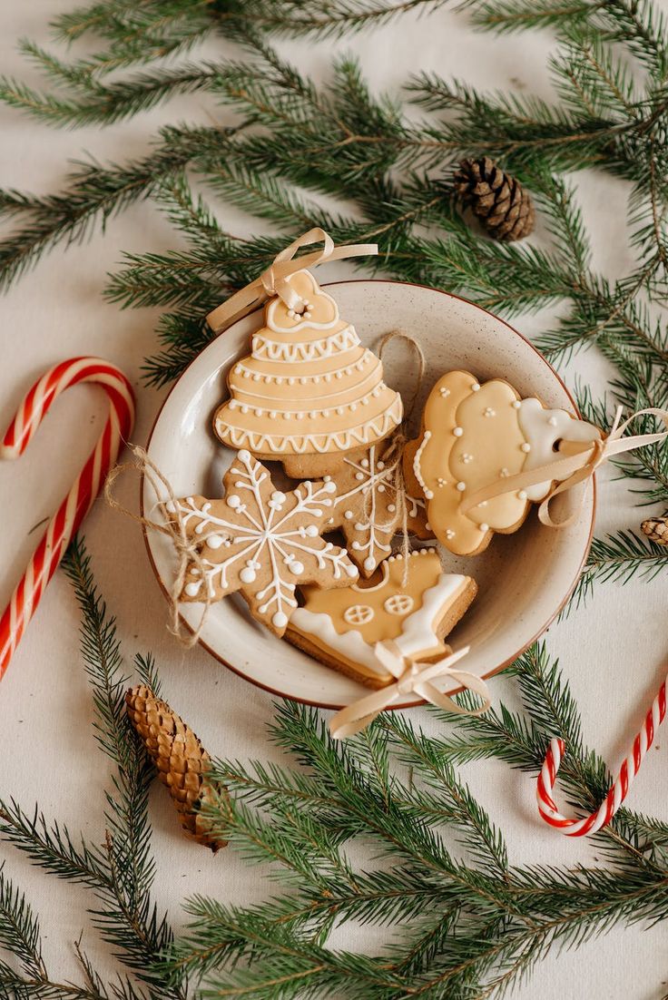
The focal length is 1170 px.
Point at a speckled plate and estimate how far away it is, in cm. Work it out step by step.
Position in the image: (498, 573)
Endpoints: (142, 485), (594, 497)
Apparent size = √((594 - 142)² + (497 - 485)²) = 452 px
True size ≈ 20.6 cm
Depth = focal length × true size / apparent size = 1170 × 20.6 / 452 = 53.3 cm
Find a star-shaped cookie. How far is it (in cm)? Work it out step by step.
Position in the image: (260, 542)
Endpoints: (168, 512), (356, 570)
Apparent size = √((356 - 168)² + (570 - 512)²) = 197 px
True size ≈ 8.9 cm
Depth = focal length × true size / apparent size = 1170 × 8.9 / 197 = 52.9 cm
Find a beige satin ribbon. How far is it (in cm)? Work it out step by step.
Position in the image: (282, 274)
Endpoints: (208, 322), (376, 244)
Apparent size = √((376 - 208)² + (322 - 244)²) = 185 px
True size ≈ 8.5 cm
Depth = focal length × true size / apparent size = 1170 × 8.5 / 185 = 53.8 cm
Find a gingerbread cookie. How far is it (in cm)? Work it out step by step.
Position in the image: (306, 387)
Endpoints: (298, 477), (312, 275)
Apparent size = √((312 - 298)² + (477 - 275)²) = 202 px
True size ≈ 9.2 cm
Depth = focal length × true size / apparent size = 1170 × 9.2 / 202 = 53.3 cm
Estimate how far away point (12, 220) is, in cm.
61.7
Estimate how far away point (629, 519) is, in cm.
57.9
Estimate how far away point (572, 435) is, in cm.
51.8
